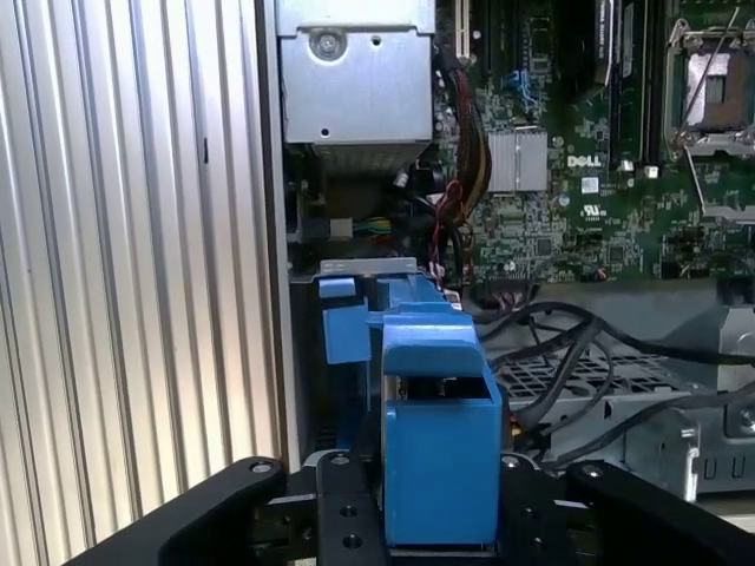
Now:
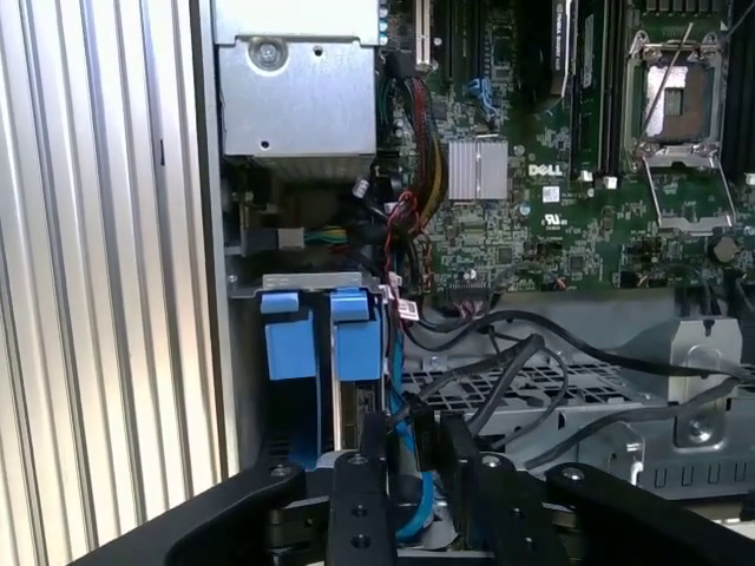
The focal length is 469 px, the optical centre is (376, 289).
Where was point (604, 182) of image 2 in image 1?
[645, 171]
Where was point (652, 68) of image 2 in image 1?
[694, 56]
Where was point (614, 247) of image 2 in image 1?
[654, 237]
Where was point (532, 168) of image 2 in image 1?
[571, 159]
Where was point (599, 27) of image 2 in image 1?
[640, 16]
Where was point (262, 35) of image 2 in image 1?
[323, 26]
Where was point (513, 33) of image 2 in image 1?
[551, 25]
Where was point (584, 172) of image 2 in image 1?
[625, 162]
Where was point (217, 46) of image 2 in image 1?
[280, 38]
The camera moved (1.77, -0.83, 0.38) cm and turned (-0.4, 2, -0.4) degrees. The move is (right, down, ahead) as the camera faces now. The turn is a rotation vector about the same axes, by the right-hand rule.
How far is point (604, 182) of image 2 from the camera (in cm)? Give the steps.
Same point in image 1: (645, 171)
Lens distortion: small
Without the rotation = (645, 171) rotated by (0.4, -2, 0.4) degrees = (625, 172)
Parallax in x = 625 - 604 = 21 px
Pixels from centre = 625 - 376 = 249 px
Depth = (focal length × move right - pixels from centre × move ahead) / parallax = (469 × 1.77 - 249 × 0.38) / 21 = (830.13 - 94.62) / 21 = 735.51 / 21 = 35.0 cm
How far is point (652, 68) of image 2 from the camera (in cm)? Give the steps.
Same point in image 1: (694, 56)
Lens distortion: small
Without the rotation = (694, 56) rotated by (0.4, -2, 0.4) degrees = (673, 59)
Parallax in x = 673 - 652 = 21 px
Pixels from centre = 673 - 376 = 297 px
Depth = (focal length × move right - pixels from centre × move ahead) / parallax = (469 × 1.77 - 297 × 0.38) / 21 = (830.13 - 112.86) / 21 = 717.27 / 21 = 34.2 cm
